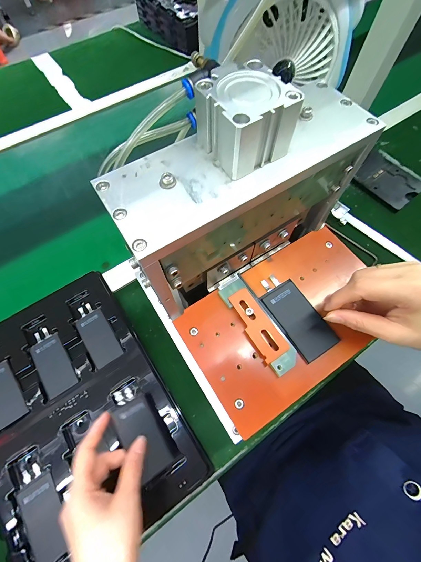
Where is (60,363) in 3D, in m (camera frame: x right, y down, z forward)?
(-0.215, 0.118, 0.362)

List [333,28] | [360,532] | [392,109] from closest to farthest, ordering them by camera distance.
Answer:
[360,532]
[333,28]
[392,109]

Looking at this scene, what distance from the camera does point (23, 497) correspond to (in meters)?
0.30

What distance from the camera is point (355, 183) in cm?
52.1

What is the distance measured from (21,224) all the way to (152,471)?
1.600 feet

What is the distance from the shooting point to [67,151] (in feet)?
1.87

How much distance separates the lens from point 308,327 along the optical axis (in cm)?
27.4

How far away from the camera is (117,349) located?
36.8 centimetres

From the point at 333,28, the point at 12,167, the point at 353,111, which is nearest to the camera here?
the point at 353,111

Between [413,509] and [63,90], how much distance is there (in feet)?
3.24

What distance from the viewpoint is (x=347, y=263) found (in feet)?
0.99

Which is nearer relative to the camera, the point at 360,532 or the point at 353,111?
the point at 360,532

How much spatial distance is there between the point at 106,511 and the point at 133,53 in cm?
115.6

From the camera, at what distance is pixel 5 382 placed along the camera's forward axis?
0.35 m

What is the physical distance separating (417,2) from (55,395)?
0.71 meters

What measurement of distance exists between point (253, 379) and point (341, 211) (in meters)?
0.38

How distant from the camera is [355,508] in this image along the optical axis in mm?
190

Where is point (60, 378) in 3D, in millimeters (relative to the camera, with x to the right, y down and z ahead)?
(-209, 135, 354)

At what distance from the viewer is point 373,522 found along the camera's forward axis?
0.18 meters

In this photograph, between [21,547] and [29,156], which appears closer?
[21,547]

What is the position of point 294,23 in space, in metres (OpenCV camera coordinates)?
(0.129, -0.396, 0.390)

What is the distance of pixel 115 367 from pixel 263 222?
28.4 cm

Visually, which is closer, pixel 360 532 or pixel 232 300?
pixel 360 532
